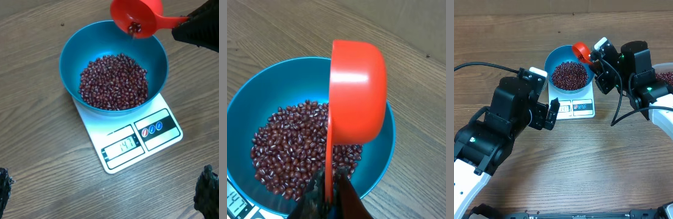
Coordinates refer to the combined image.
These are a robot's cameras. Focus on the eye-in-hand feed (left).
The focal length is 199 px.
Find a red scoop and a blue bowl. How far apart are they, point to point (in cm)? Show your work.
Red scoop: at (137, 17), depth ≈ 24.2 cm
Blue bowl: at (114, 67), depth ≈ 36.4 cm
Gap in the image plane ≈ 4.2 cm
Depth gap = 36.4 - 24.2 = 12.2 cm
Total distance = √(gap in the image plane² + depth gap²) = √(4.2² + 12.2²) = 12.9 cm
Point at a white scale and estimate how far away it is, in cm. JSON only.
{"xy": [137, 141], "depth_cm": 34.2}
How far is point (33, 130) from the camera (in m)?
0.369
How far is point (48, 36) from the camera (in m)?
0.456
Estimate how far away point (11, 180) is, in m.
0.335
